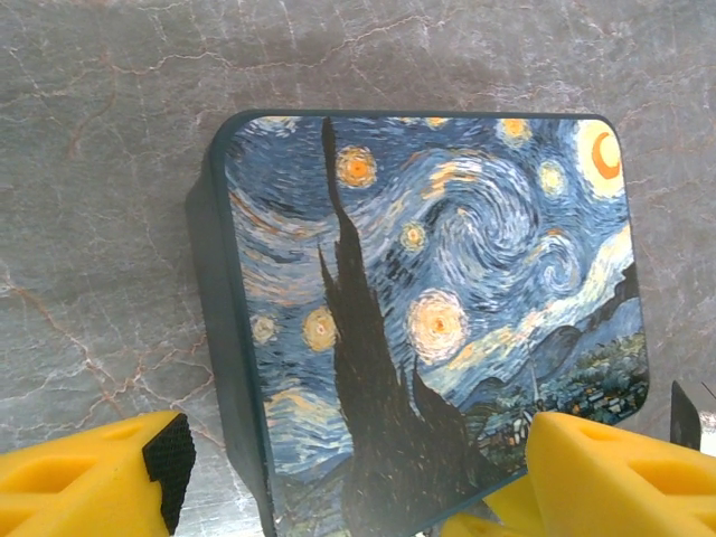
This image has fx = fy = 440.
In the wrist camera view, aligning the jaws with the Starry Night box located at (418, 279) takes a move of 18 millimetres right and 10 millimetres up.
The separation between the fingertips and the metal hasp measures 153 millimetres.
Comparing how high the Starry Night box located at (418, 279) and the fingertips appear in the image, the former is higher.
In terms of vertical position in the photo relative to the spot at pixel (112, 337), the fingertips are further down.
